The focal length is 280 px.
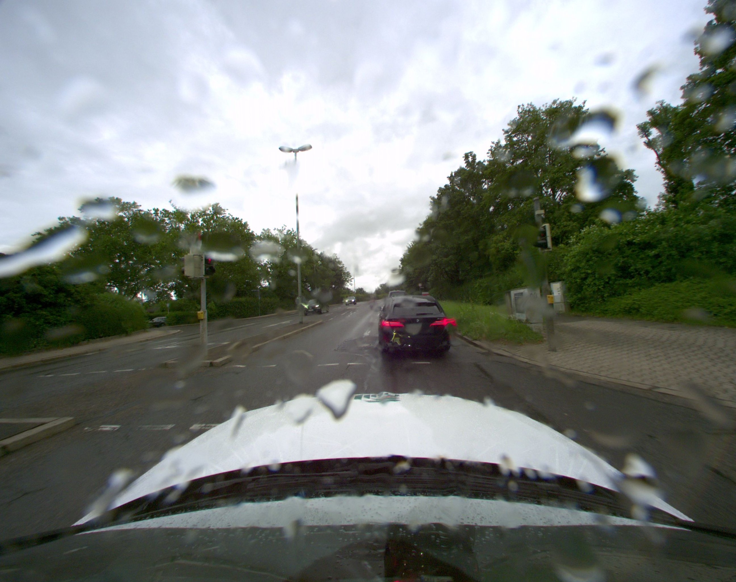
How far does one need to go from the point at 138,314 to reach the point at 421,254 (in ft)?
84.5

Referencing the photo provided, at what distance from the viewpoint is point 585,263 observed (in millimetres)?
11455

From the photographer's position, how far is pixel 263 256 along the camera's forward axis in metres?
41.4

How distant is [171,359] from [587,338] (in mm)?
11349

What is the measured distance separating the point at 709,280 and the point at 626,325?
126 inches

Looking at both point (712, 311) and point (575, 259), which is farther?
point (575, 259)

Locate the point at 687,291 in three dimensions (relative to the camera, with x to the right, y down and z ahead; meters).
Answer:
(9.76, 0.05, 8.55)

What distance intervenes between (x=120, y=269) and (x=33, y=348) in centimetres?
3139

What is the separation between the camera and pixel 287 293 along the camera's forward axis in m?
41.1

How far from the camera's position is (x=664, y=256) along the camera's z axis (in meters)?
9.44

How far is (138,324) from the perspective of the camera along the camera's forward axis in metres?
17.6

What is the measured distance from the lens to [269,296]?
124 feet

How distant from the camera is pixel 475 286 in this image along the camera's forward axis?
2357 centimetres

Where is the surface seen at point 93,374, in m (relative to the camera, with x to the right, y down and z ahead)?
(-6.59, 1.97, 6.48)

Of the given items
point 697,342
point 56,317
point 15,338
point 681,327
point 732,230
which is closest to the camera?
point 697,342

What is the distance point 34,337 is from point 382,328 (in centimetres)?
1478

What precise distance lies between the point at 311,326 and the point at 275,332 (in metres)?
2.61

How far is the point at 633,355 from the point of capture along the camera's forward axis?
5535 mm

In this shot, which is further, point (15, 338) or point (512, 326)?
point (15, 338)

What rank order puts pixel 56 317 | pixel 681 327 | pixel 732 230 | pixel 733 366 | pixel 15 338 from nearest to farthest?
1. pixel 733 366
2. pixel 681 327
3. pixel 732 230
4. pixel 15 338
5. pixel 56 317

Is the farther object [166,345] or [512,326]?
[166,345]

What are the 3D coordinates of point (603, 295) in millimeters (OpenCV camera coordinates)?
(9213, 257, 11019)

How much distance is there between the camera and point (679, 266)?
30.2ft
